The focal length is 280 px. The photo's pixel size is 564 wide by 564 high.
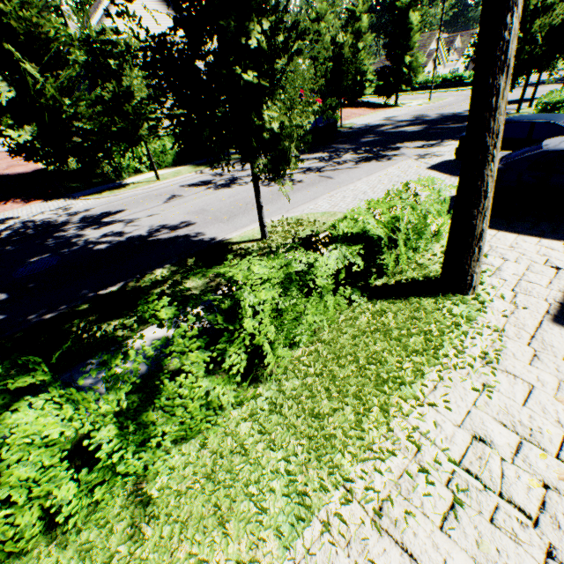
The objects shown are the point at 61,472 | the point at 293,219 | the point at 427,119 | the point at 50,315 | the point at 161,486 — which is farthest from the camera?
the point at 427,119

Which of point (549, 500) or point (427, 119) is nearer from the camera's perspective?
point (549, 500)

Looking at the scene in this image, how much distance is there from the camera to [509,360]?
384cm

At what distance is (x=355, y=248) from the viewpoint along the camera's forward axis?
180 inches

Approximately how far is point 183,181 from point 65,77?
23.8ft

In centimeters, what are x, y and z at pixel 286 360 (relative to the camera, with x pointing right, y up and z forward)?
(7, -119, 427)

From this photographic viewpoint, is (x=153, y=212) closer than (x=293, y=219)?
No

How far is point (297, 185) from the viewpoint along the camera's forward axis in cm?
1157

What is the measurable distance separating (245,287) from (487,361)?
11.2 feet

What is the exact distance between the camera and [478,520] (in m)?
2.55

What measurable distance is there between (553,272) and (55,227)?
15.0 meters

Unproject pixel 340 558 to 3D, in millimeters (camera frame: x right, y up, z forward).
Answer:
(511, -2411, 2461)

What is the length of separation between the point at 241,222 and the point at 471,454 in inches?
308

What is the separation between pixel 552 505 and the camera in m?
2.58

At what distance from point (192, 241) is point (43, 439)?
6.49m

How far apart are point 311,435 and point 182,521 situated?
1516mm

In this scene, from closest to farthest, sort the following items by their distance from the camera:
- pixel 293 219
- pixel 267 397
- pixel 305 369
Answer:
pixel 267 397 < pixel 305 369 < pixel 293 219

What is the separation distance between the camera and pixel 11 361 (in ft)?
9.24

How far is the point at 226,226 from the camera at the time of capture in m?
9.01

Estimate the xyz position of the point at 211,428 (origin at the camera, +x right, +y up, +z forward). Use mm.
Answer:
(-880, -1821, 3500)

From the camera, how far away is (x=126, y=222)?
1038 cm

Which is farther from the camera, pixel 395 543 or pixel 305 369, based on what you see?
pixel 305 369

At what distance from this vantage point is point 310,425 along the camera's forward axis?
11.2 ft
